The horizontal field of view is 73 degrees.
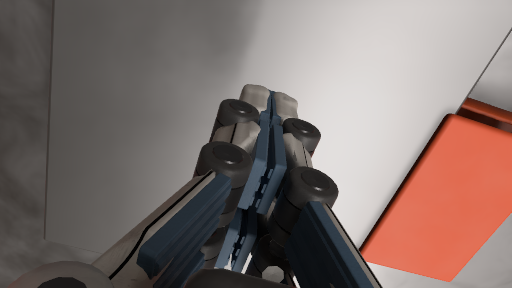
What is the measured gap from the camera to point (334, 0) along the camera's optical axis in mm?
196

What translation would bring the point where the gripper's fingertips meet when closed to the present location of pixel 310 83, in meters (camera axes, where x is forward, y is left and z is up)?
(0.070, -0.035, 0.042)

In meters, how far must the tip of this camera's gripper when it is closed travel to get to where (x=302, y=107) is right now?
0.089

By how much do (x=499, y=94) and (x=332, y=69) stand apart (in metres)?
0.147

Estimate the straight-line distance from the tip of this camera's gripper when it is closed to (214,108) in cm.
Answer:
8.8

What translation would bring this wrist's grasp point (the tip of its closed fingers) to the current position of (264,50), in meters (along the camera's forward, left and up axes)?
(0.061, -0.006, 0.060)

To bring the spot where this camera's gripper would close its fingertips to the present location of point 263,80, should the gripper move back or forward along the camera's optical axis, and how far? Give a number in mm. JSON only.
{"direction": "forward", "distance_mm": 70}

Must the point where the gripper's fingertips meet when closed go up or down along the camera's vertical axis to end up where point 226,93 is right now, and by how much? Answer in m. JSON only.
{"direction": "up", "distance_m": 0.036}

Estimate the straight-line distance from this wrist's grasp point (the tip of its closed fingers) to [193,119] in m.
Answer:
0.096

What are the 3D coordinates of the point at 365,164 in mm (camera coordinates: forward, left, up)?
(248, -78, -15)

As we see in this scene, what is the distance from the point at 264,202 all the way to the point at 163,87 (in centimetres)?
14.3

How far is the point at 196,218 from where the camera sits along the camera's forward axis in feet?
0.241

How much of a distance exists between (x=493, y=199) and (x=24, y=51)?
1.202ft

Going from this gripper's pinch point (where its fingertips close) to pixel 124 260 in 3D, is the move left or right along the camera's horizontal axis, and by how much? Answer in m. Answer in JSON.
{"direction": "left", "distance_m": 0.023}

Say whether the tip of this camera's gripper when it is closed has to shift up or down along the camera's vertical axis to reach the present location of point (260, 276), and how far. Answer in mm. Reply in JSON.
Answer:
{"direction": "down", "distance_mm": 37}

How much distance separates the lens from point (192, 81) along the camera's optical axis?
0.221m

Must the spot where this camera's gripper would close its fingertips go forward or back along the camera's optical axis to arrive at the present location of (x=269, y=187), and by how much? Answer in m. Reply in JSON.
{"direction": "back", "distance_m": 0.046}

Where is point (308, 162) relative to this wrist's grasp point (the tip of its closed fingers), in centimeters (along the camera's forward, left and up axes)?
(-3.5, -1.8, -0.2)

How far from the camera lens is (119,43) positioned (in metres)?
0.210

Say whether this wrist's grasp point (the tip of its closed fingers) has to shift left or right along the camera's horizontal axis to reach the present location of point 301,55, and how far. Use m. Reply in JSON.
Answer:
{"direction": "right", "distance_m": 0.029}
